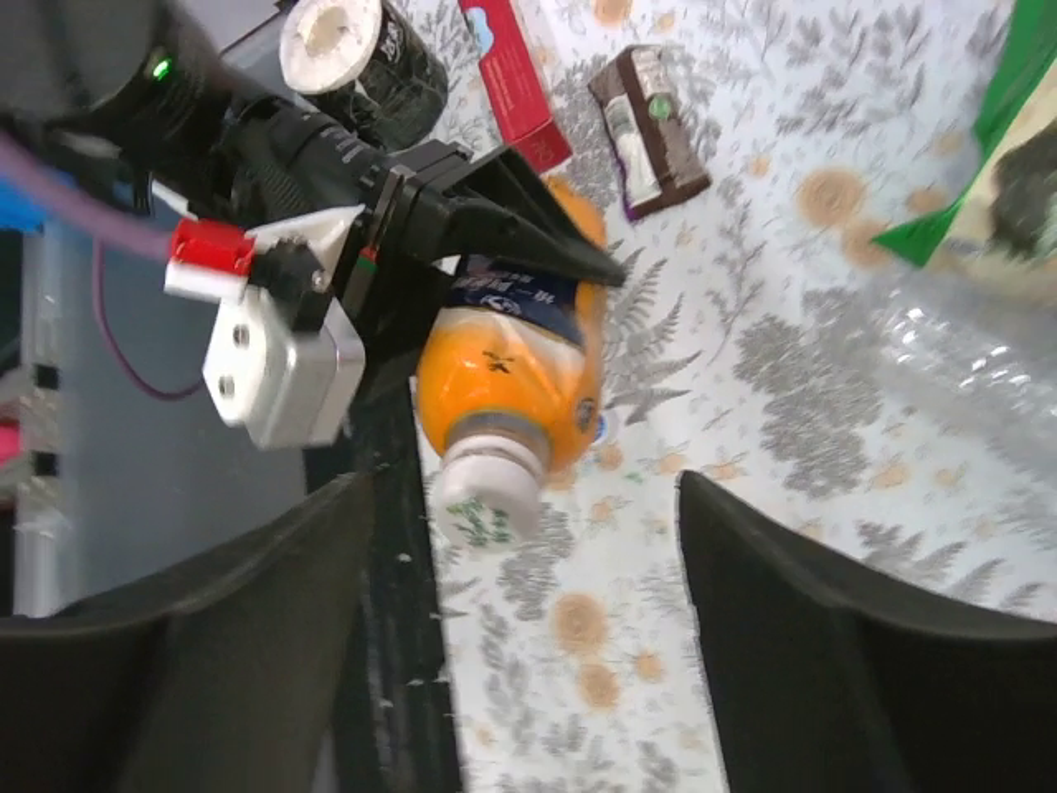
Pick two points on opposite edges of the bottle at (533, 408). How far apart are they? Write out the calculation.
Physical size ≈ 6.4 cm
Edge pixels: (416, 397), (598, 414)
Apparent size = √((598 - 416)² + (414 - 397)²) = 183 px
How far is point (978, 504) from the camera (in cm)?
35.4
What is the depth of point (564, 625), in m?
0.449
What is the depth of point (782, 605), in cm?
8.8
